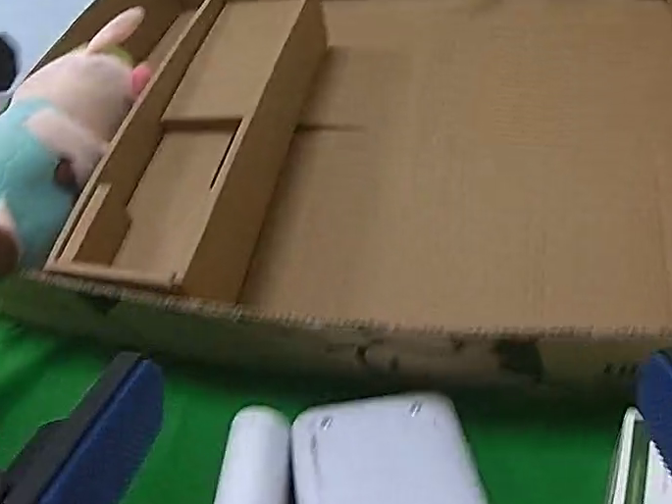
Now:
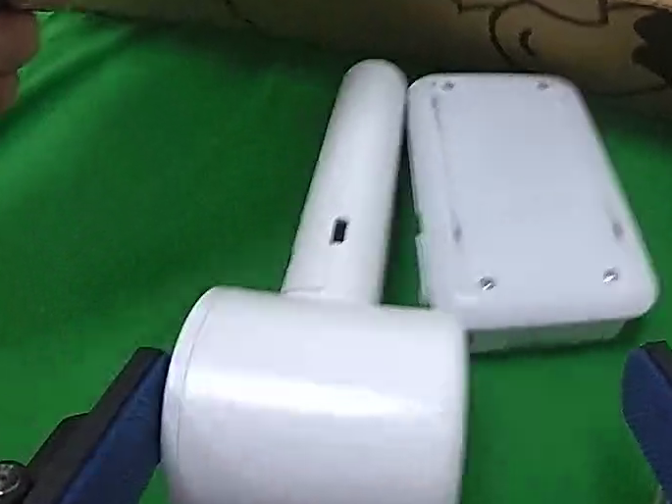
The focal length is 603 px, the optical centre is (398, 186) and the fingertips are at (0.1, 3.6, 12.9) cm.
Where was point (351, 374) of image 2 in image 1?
out of view
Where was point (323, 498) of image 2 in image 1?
out of view
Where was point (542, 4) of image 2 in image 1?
[399, 343]
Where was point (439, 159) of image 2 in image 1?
out of view
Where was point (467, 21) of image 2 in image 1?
[337, 356]
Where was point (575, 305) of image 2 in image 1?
out of view
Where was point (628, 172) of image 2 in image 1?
[504, 473]
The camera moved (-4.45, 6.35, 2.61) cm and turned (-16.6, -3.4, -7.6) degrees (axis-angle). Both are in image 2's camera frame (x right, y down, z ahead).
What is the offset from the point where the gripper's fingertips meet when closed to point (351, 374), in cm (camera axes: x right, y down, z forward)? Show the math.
Same point in image 1: out of view, so can't triangulate
Depth ≈ 12.6 cm
Right of the camera ≈ -1.0 cm
Down from the camera ≈ 4.1 cm
Offset = (right, down, depth) - fingertips = (-1.0, 4.1, 12.6) - (0.1, 3.6, 12.9) = (-1.1, 0.5, -0.3) cm
Between the fingers? yes
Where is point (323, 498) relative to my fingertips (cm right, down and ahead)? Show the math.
Same point in image 1: out of view, so can't triangulate
Depth ≈ 11.6 cm
Right of the camera ≈ -1.6 cm
Down from the camera ≈ 6.7 cm
Offset = (right, down, depth) - fingertips = (-1.6, 6.7, 11.6) - (0.1, 3.6, 12.9) = (-1.7, 3.1, -1.3) cm
Between the fingers? no
